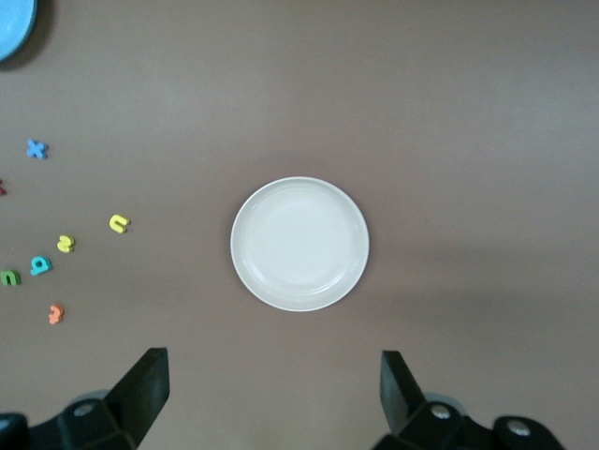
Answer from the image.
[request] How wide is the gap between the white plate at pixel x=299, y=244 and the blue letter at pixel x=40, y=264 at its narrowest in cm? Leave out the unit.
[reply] 29.5
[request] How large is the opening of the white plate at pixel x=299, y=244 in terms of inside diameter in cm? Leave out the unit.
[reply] 18.8
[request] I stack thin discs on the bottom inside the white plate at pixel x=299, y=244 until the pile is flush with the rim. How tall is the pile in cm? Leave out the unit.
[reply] 1.7
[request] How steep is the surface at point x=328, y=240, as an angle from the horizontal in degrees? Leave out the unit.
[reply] 2
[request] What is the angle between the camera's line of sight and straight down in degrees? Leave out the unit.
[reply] 11
